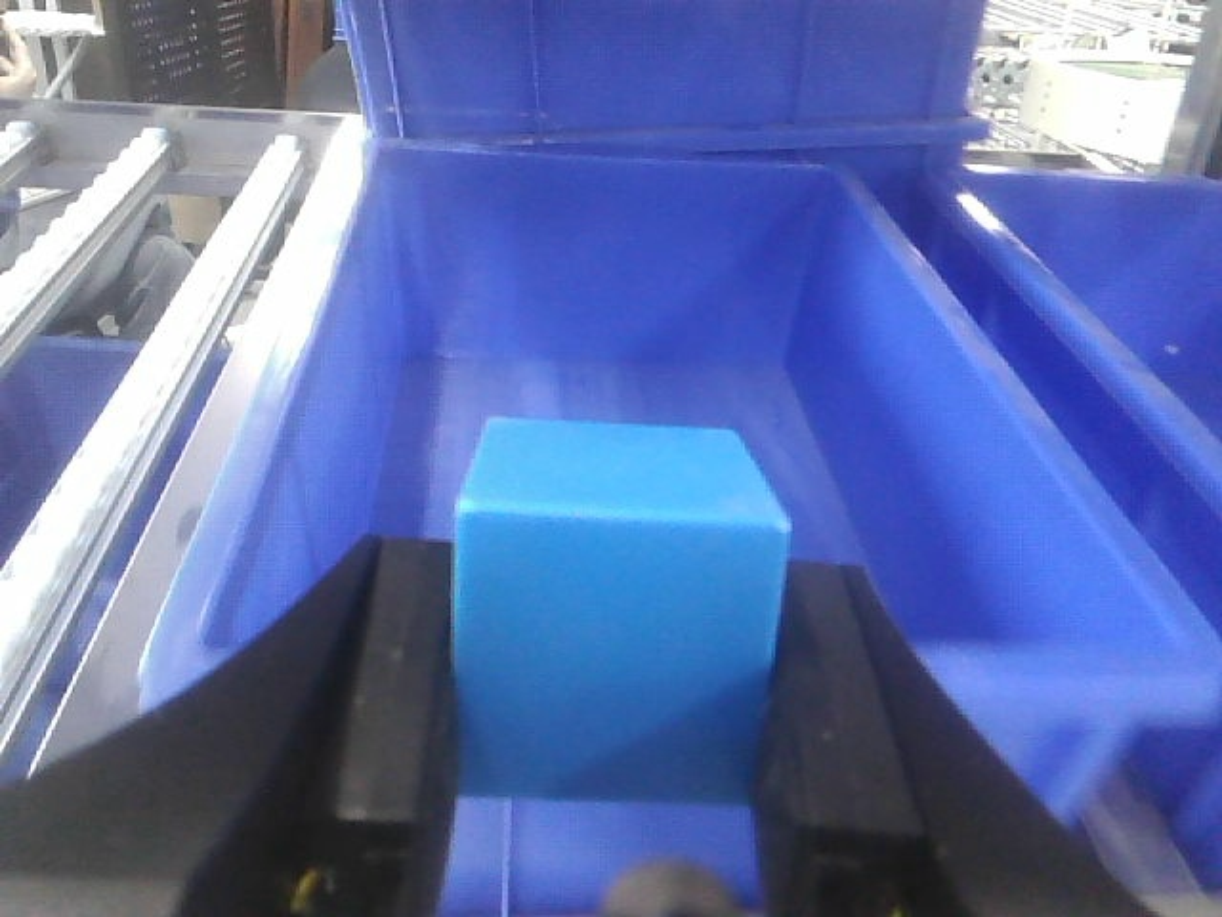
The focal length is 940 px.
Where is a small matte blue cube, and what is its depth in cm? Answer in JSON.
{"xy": [621, 553], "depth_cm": 9.3}
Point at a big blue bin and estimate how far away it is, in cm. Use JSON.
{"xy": [749, 297], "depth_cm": 73.3}
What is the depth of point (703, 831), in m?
0.358
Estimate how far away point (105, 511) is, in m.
0.610
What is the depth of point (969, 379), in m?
0.471
